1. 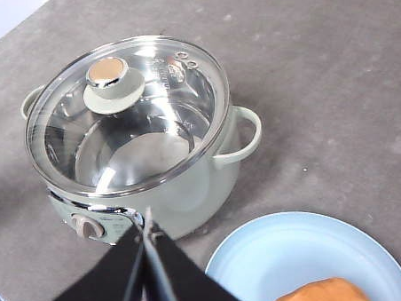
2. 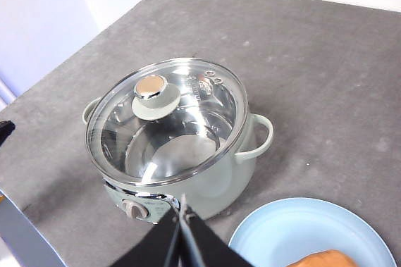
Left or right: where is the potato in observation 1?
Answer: right
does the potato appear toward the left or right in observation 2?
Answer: right
